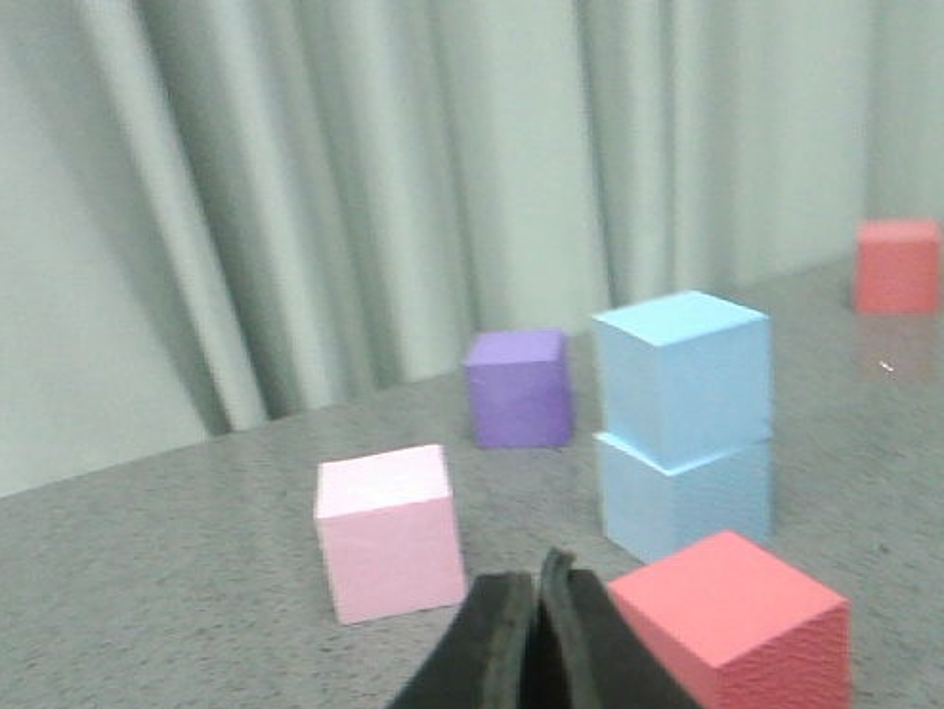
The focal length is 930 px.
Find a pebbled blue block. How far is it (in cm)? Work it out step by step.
Location: (686, 358)
Edges: (601, 389), (771, 368)
Apparent span = √((771 − 601)² + (389 − 368)²) = 171 px
Physical span ≈ 8.0 cm
Depth = focal length × physical span ÷ apparent span = 930 × 8.0 ÷ 171 = 43.5 cm
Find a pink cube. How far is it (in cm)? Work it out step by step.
Location: (385, 507)
Edges: (375, 456), (402, 612)
Apparent span = √((402 − 375)² + (612 − 456)²) = 158 px
Physical span ≈ 7.9 cm
Depth = focal length × physical span ÷ apparent span = 930 × 7.9 ÷ 158 = 46.5 cm
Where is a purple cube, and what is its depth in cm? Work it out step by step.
Location: (520, 392)
Edges: (513, 330), (524, 446)
Apparent span = √((524 − 513)² + (446 − 330)²) = 117 px
Physical span ≈ 8.0 cm
Depth = focal length × physical span ÷ apparent span = 930 × 8.0 ÷ 117 = 63.6 cm
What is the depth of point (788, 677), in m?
0.322
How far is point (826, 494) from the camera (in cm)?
50.8
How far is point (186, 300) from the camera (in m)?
0.663
